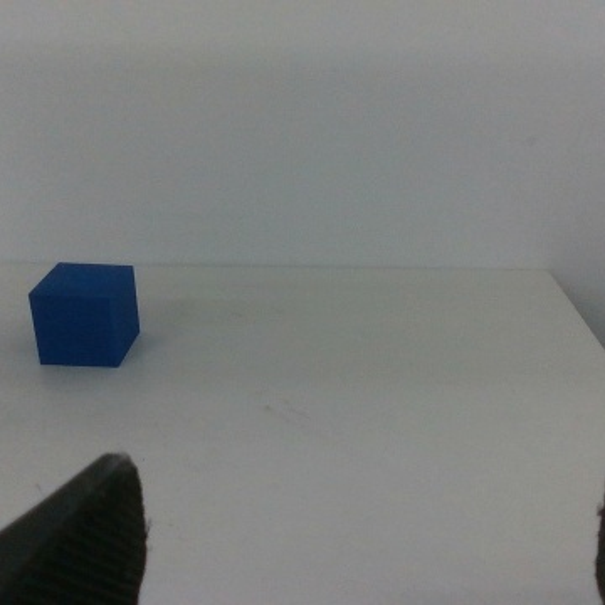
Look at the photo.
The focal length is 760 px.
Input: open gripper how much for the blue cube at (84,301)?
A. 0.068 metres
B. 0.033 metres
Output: A.
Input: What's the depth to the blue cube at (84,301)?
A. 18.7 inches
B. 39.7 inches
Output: A.
